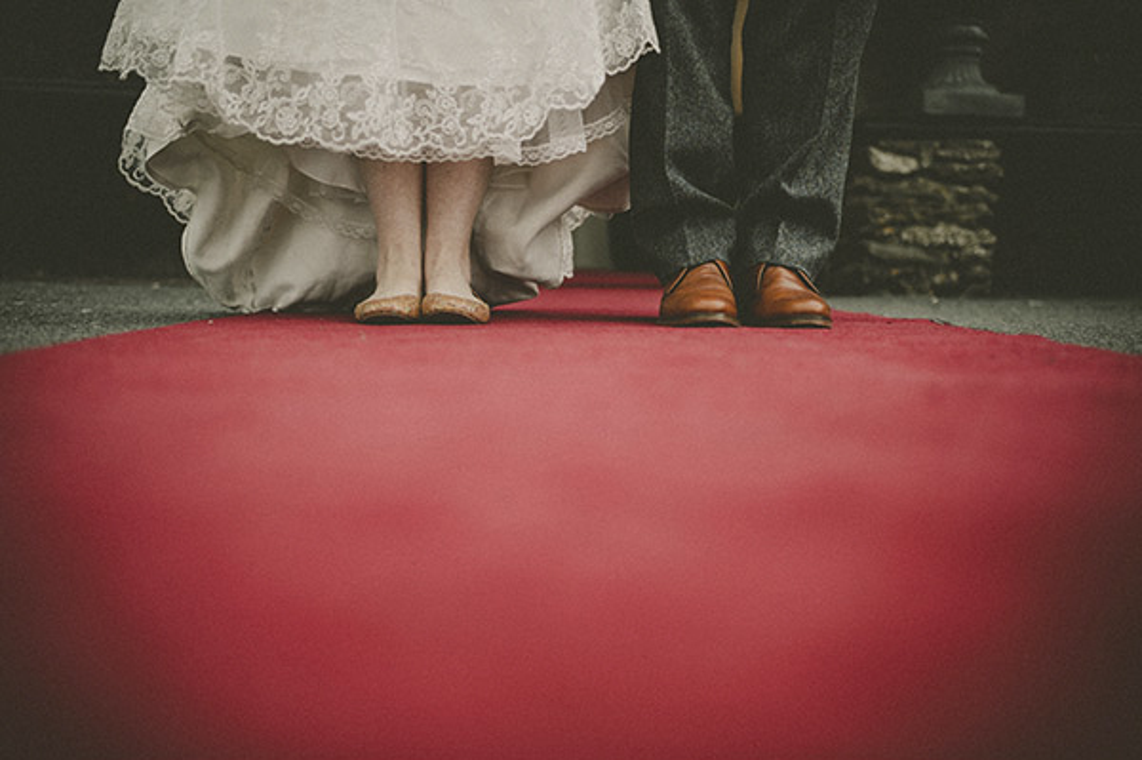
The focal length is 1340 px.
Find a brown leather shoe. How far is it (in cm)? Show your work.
Pixel: (785, 300)
Endpoints: (750, 280), (830, 319)
Apparent size = √((830 − 750)² + (319 − 280)²) = 89 px
Actual size ≈ 11.7 cm
Distance = focal length × actual size ÷ apparent size = 1340 × 11.7 ÷ 89 = 176.2 cm
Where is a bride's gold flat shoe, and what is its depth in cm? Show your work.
Pixel: (389, 309)
Endpoints: (353, 313), (419, 307)
Apparent size = √((419 − 353)² + (313 − 307)²) = 66 px
Actual size ≈ 8.7 cm
Distance = focal length × actual size ÷ apparent size = 1340 × 8.7 ÷ 66 = 176.6 cm
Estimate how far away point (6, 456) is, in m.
1.068
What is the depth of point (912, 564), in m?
1.002
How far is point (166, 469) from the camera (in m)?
1.061
